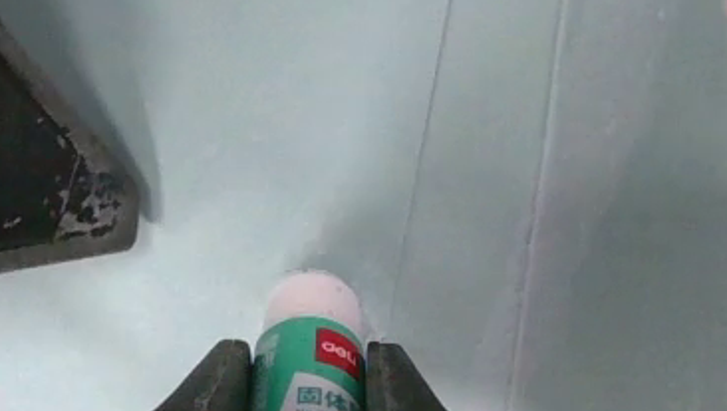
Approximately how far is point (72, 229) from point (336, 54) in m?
0.05

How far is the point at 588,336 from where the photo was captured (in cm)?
16.1

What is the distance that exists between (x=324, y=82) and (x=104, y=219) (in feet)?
0.15

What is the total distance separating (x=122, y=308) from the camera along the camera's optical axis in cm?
17.1

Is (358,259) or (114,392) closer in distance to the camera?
(358,259)

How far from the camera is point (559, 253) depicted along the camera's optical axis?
155 mm

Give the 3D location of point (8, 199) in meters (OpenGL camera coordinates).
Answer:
(-0.055, 0.001, -0.132)

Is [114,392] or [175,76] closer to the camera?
[175,76]

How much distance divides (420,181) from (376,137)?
0.01 m

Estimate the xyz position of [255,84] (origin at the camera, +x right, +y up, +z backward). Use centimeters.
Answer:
(-1.9, 2.1, -14.9)

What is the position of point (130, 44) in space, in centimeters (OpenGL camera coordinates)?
(-4.0, 2.8, -14.9)

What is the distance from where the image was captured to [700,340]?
6.25 inches

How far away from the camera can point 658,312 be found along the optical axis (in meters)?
0.16

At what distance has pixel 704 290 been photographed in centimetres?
15.5

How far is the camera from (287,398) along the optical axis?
12.9cm

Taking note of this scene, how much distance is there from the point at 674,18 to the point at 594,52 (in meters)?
0.01

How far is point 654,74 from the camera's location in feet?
0.46

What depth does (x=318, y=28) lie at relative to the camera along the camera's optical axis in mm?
144

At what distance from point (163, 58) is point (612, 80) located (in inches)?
2.97

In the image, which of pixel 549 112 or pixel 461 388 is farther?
pixel 461 388

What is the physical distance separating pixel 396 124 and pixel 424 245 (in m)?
0.02
